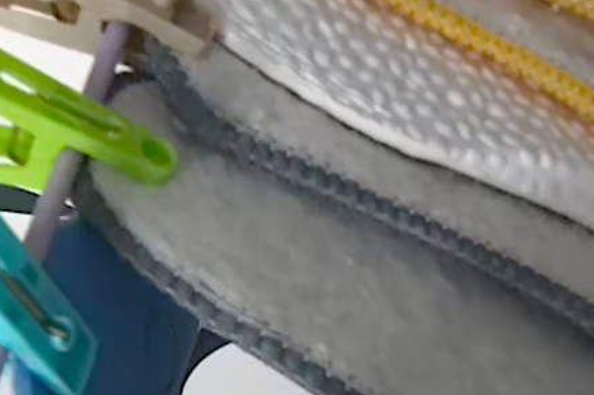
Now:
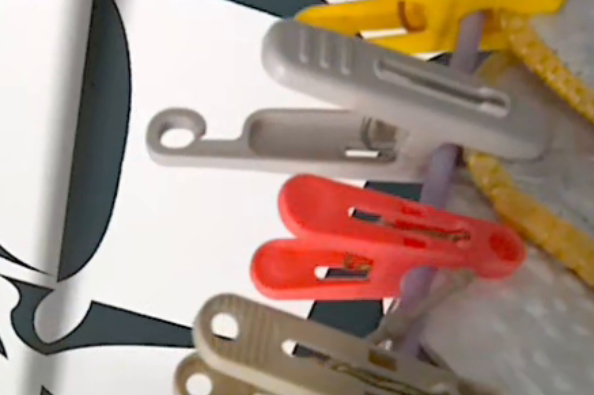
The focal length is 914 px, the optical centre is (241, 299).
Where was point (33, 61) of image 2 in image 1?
out of view
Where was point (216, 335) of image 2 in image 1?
out of view
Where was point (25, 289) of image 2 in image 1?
out of view
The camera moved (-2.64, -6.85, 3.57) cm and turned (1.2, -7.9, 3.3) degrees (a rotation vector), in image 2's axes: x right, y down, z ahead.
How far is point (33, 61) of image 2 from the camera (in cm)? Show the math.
In image 1: out of view, so can't triangulate
Depth ≈ 48.8 cm
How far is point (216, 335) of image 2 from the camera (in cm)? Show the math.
In image 1: out of view, so can't triangulate
Depth ≈ 14.6 cm
